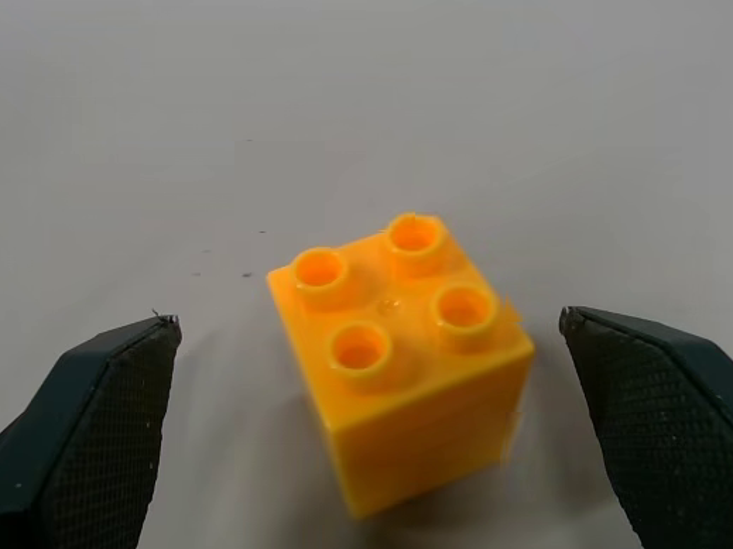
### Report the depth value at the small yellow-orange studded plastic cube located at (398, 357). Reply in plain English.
3.2 inches from the camera.

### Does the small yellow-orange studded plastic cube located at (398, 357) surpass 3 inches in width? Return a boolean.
False

